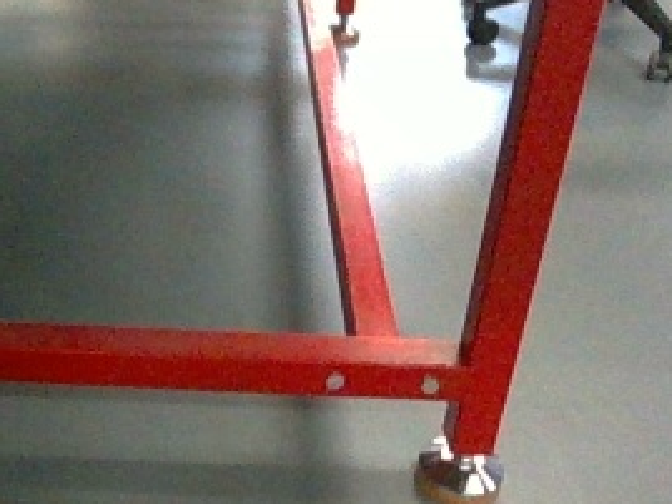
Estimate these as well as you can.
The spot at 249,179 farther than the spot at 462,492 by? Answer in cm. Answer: 55.2 centimeters
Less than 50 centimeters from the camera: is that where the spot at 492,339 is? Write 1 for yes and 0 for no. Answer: 0
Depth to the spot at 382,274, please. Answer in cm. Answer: 98.8 centimeters
